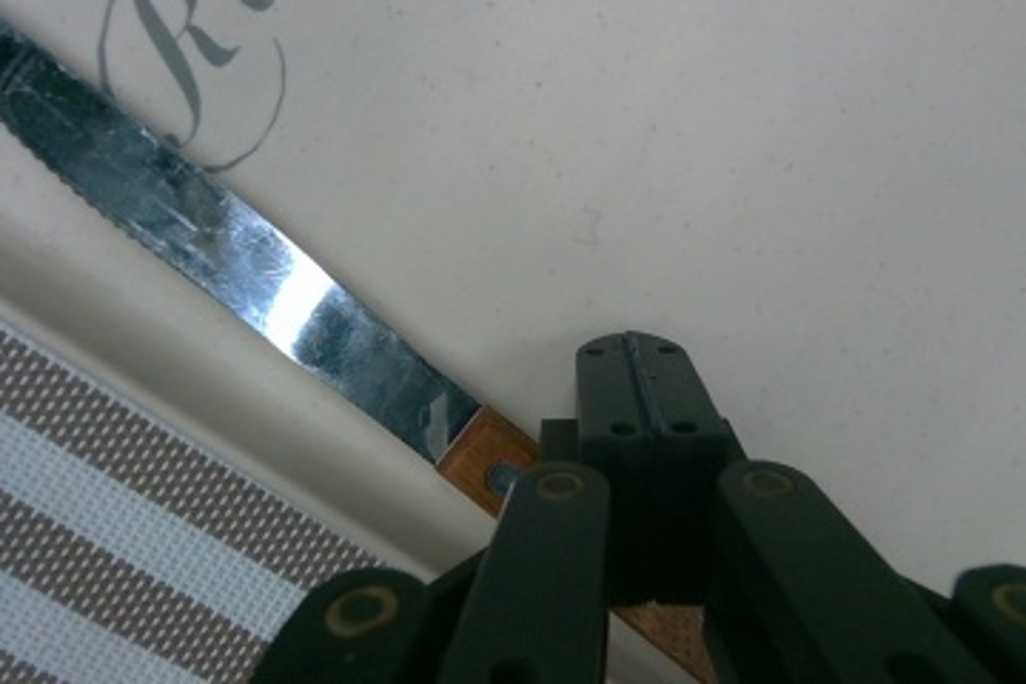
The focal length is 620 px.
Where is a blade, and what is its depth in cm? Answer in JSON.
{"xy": [149, 192], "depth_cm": 10.1}
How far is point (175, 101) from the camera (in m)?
0.101
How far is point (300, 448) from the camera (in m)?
0.106
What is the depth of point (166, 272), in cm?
10.2
